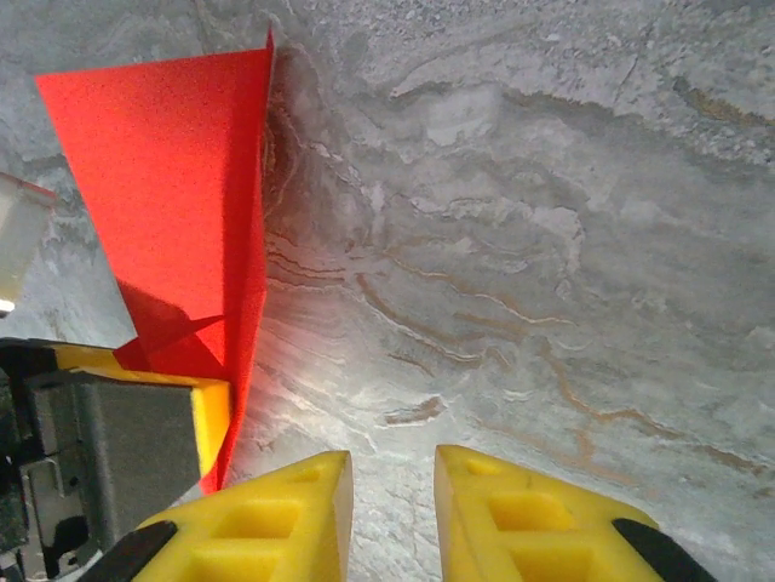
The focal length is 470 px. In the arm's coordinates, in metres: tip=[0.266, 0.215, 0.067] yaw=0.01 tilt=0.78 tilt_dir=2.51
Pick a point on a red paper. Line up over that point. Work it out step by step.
Red paper: pixel (162, 138)
Going straight down, the gripper lands at: (508, 413)
Gap right in the picture ≈ -0.121 m
Gap up in the picture ≈ 0.095 m
Picture right, in the arm's axes = (cos(yaw), sin(yaw)) = (cos(0.01), sin(0.01)) = (1.000, 0.010)
Picture up, in the arm's axes = (-sin(yaw), cos(yaw)) = (-0.010, 1.000)
Move = gap right × picture right + gap up × picture up = -0.121 × (1.000, 0.010) + 0.095 × (-0.010, 1.000) = (-0.122, 0.094) m
Goal = tip + move = (0.266, 0.215) + (-0.122, 0.094) = (0.144, 0.309) m
Distance to move = √((-0.122)² + 0.094²) = 0.154 m
Lined up to begin with (within 0.02 m)? 0.154 ≥ 0.02, so no
